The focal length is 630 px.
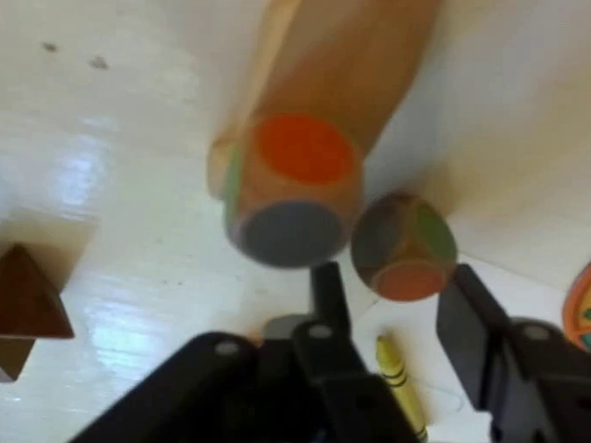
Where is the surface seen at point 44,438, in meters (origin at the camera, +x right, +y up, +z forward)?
(-0.104, -0.090, 0.256)

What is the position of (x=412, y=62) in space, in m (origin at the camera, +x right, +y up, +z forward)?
(0.018, 0.025, 0.100)

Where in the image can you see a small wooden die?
(403, 247)

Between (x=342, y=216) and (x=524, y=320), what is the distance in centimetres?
5.8

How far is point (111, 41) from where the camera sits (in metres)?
0.12

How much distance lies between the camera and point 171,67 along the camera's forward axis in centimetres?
12.5

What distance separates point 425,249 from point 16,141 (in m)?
0.09

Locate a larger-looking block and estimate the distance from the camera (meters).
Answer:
[296,200], 0.092 meters

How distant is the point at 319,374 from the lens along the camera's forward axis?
106 millimetres

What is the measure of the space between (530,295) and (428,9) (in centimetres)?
11.6

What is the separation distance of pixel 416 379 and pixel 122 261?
11.6 cm

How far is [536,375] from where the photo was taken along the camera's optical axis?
10.7 centimetres

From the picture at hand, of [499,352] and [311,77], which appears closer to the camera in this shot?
[311,77]

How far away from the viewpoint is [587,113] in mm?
138

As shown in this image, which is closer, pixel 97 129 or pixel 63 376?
pixel 97 129

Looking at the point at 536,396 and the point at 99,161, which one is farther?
the point at 99,161

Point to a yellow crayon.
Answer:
(402, 382)

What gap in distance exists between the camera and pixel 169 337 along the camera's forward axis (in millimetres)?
201

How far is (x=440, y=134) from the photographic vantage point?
14.1 centimetres

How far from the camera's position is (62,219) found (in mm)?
157
